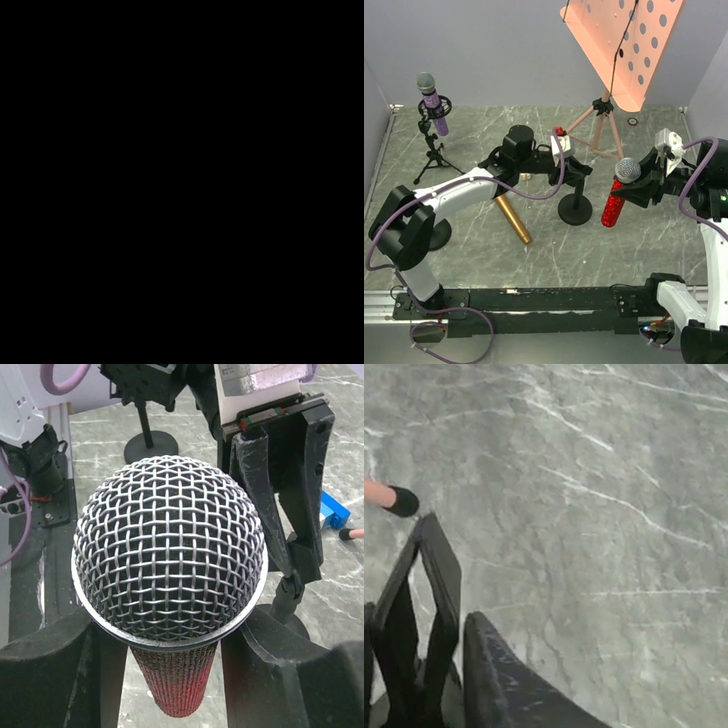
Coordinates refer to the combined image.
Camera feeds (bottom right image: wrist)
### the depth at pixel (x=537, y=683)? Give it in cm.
9.9 centimeters

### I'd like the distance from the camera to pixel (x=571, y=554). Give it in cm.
41.4 centimeters

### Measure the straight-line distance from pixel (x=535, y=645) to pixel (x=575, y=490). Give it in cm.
12.6 centimeters

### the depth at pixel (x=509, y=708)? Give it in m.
0.086 meters

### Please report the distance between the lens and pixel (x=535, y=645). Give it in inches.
14.8 inches

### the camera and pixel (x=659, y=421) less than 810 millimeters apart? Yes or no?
Yes

